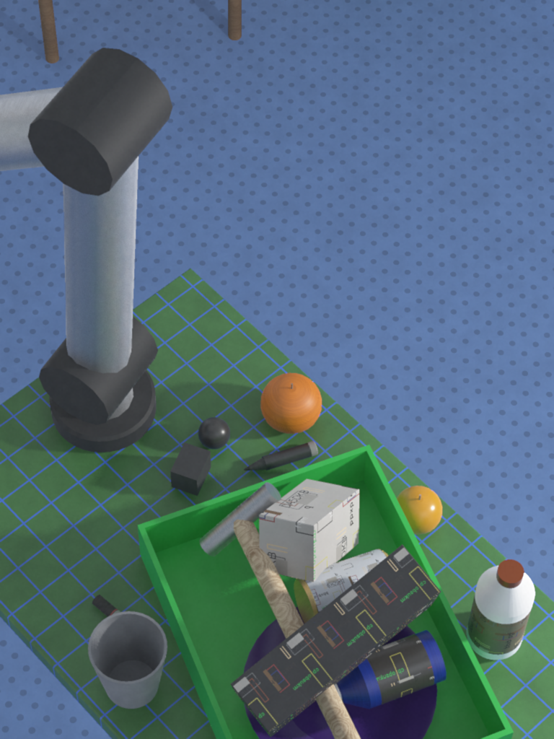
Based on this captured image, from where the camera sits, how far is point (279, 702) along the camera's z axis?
1994mm

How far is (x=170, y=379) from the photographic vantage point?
2460 mm

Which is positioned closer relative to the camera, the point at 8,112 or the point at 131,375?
the point at 8,112

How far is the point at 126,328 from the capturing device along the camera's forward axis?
223.4 centimetres

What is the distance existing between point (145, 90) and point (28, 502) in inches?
25.85

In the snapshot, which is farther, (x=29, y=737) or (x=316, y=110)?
(x=316, y=110)

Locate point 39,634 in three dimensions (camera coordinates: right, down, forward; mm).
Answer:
(-282, 314, 2262)

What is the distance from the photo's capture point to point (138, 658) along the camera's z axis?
7.341 feet

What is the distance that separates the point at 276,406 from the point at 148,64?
1703 millimetres

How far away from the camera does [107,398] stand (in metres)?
2.292

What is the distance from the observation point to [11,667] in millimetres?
3184

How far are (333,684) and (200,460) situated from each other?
0.369 meters

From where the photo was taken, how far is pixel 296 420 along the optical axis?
2.369m

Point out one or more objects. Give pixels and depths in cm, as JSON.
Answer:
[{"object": "box", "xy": [336, 640], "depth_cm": 200.8}]

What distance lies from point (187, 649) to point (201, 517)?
6.97 inches

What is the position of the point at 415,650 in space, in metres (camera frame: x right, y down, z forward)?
(0.158, 0.319, 2.168)

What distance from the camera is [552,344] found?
3553 mm

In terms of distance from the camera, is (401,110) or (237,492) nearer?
(237,492)
